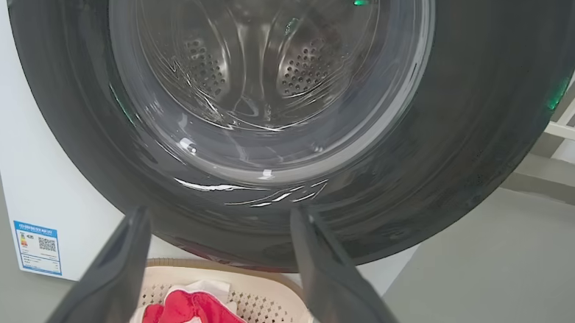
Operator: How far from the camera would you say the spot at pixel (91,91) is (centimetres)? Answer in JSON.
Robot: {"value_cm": 37}
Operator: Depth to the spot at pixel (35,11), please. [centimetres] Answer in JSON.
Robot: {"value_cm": 31}
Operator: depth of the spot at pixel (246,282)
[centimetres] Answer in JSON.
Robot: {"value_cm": 56}
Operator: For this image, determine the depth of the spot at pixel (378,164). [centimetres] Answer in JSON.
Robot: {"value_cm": 43}
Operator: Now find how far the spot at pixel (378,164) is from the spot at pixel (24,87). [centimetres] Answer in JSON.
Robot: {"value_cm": 43}
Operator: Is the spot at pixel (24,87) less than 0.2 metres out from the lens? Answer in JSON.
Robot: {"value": false}
